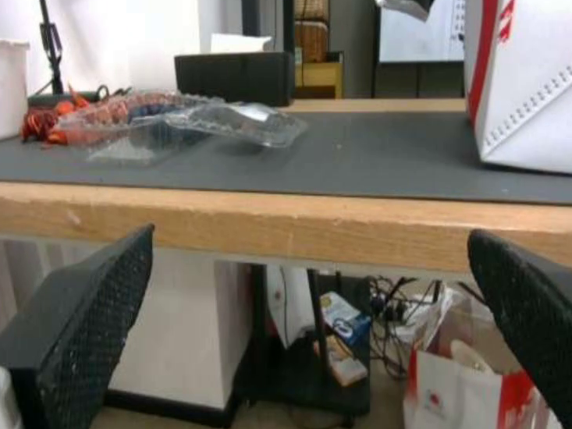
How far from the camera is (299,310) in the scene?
1284 millimetres

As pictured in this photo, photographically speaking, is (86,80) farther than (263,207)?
Yes

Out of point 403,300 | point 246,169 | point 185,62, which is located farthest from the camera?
point 403,300

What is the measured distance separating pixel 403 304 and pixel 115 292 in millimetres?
1628

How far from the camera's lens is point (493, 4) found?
29.0cm

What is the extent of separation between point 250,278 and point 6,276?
28.66 inches

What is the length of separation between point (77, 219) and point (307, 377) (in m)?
1.061

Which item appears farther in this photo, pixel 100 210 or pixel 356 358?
pixel 356 358

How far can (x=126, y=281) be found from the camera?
0.102 m

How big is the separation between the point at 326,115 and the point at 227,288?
655mm

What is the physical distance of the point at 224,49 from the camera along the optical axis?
2.607 feet

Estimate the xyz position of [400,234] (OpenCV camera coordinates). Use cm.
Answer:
(6.7, 0.9, 22.1)

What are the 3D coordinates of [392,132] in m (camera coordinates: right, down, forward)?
(0.126, -0.072, 0.452)

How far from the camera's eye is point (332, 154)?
0.364m

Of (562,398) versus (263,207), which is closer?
(562,398)

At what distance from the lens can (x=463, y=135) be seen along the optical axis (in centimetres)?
43.1

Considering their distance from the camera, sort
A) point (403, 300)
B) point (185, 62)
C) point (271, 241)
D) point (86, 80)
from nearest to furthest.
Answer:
point (271, 241), point (185, 62), point (86, 80), point (403, 300)

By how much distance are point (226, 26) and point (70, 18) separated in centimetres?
40.4

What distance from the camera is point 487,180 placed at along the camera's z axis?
0.279 metres

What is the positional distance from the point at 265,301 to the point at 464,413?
23.78 inches

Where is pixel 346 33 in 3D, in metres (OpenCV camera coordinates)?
(0.417, -0.936, 2.624)

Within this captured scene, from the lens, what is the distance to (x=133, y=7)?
3.003 feet

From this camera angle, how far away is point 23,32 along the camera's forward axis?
1007 mm
